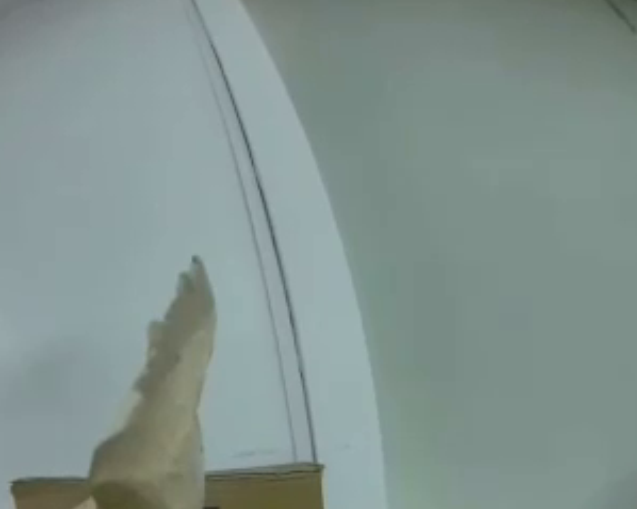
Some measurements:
the spot at pixel column 382, row 258 distance from lens: 62.6cm
the spot at pixel column 348, row 101 distance from lens: 75.0cm
the spot at pixel column 429, row 243 distance from lens: 64.0cm
